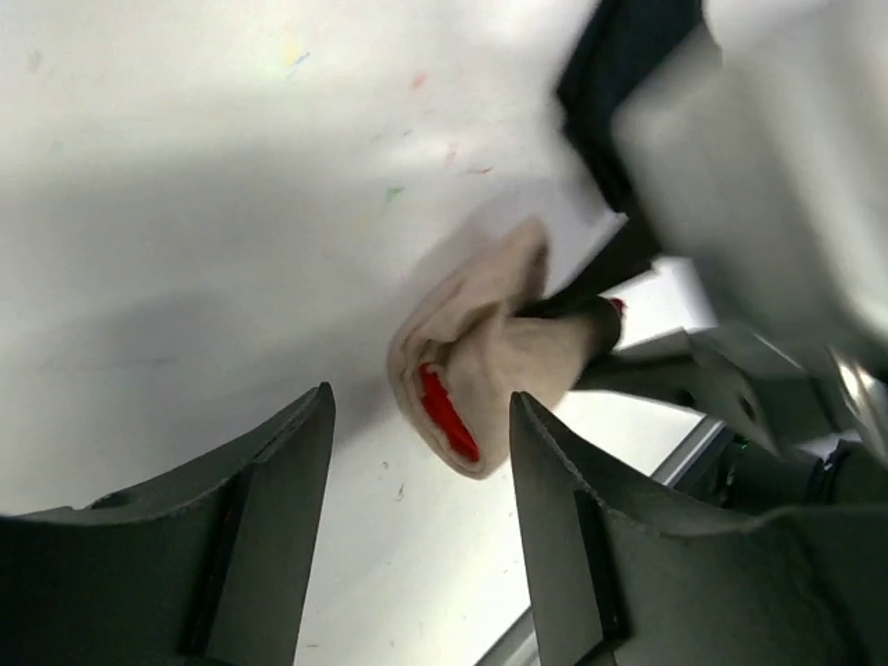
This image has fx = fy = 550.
Question: Are you pointing at the beige cloth located at column 489, row 354 closely enough that the miss is under 4 cm?
Answer: Yes

Question: How far forward along the tool axis does the beige cloth located at column 489, row 354 sit relative to the gripper's fingertips?
Answer: Approximately 2.5 cm

